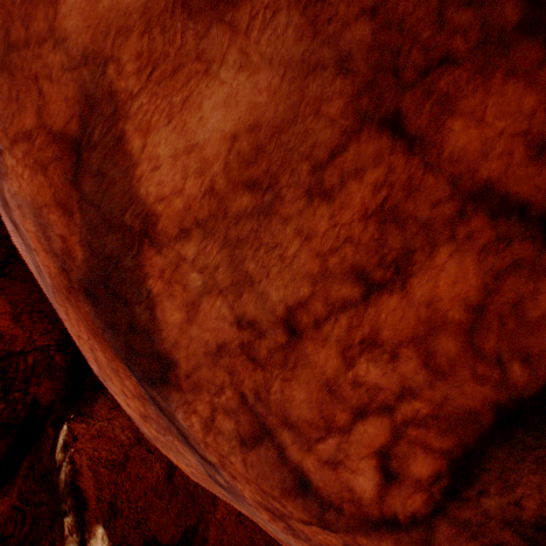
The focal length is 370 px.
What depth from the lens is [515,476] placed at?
181 centimetres

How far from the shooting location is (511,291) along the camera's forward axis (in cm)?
179

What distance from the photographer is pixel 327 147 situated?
236cm

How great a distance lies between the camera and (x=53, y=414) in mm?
11924

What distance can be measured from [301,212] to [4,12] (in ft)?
9.55

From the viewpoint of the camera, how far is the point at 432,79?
202cm

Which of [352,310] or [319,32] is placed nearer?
[352,310]

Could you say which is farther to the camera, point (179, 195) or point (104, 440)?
point (104, 440)

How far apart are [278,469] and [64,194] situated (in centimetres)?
253

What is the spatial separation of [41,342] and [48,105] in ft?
41.0

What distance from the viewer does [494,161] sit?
1849mm

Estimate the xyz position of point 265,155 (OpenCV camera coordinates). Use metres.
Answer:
(-0.05, -0.81, 2.59)

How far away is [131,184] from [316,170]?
1330 mm

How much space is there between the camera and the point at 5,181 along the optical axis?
3397 millimetres

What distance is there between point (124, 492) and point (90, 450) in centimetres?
138

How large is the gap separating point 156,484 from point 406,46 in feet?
34.5

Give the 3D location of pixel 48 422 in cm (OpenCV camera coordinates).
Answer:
(-706, 471, 1164)

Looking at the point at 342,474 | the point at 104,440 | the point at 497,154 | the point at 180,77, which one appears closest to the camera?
the point at 497,154

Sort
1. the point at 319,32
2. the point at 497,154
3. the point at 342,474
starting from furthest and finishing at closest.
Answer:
the point at 319,32
the point at 342,474
the point at 497,154

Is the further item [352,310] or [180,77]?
[180,77]

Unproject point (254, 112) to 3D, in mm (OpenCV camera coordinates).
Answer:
(-126, -1111, 2588)

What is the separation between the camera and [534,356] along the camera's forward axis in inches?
68.2

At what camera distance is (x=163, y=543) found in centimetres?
859
